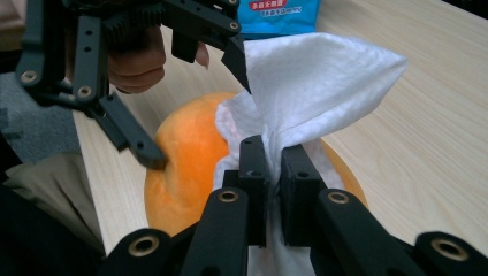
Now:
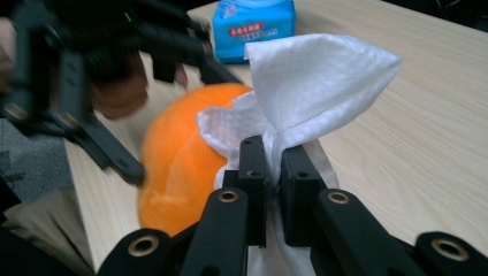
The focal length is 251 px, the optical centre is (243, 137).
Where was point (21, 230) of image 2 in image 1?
[23, 191]
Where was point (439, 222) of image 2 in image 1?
[448, 221]
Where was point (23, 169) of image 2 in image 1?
[21, 128]
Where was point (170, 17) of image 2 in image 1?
out of view
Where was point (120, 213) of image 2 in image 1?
[128, 184]
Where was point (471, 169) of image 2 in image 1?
[486, 173]
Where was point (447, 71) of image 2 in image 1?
[471, 70]
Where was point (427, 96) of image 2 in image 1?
[448, 93]
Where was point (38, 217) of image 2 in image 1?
[41, 180]
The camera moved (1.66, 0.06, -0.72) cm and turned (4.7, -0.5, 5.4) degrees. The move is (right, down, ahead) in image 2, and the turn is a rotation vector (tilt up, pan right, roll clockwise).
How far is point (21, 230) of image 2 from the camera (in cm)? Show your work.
Same point in image 1: (23, 191)
Lens distortion: small
Without the rotation = (23, 191) rotated by (-4.7, 0.5, -5.4) degrees = (29, 233)
Parallax in x = 29 − 21 = 8 px, too small to triangulate
Estimated depth ≈ 30.9 cm
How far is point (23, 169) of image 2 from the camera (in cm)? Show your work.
Same point in image 1: (21, 128)
Lens distortion: small
Without the rotation = (21, 128) rotated by (-4.7, 0.5, -5.4) degrees = (25, 169)
Parallax in x = 25 − 23 = 2 px, too small to triangulate
Estimated depth ≈ 113.1 cm
